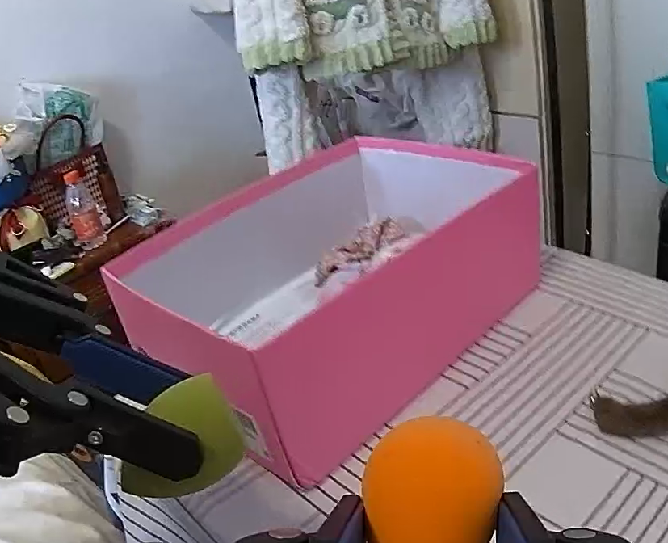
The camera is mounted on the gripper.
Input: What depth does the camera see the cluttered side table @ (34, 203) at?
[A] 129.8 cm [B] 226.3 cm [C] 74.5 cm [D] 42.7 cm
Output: [A]
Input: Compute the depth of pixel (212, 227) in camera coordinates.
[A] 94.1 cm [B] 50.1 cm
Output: [B]
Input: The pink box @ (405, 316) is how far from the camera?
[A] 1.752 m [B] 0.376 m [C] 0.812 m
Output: [B]
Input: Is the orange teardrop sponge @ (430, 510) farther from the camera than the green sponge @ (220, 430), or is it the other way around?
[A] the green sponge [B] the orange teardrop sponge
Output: [A]
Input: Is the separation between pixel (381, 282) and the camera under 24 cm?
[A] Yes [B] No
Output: [B]
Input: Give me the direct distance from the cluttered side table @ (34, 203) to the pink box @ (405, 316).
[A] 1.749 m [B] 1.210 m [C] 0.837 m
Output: [B]
